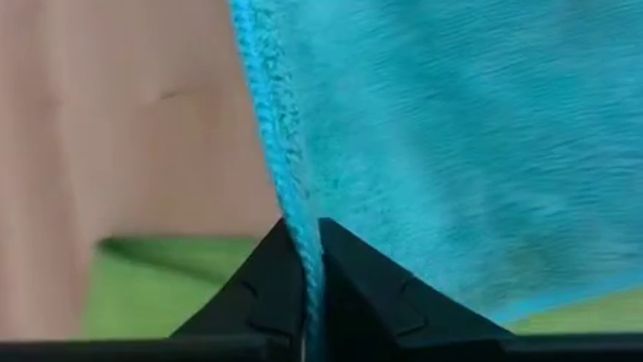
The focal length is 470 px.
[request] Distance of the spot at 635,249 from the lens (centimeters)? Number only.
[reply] 17.8
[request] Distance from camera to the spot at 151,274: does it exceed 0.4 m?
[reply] No.
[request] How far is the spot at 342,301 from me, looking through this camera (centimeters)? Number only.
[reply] 8.1
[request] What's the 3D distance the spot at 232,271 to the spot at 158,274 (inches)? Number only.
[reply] 1.4
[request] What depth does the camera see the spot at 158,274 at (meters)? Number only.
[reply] 0.209
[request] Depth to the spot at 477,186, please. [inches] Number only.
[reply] 7.4
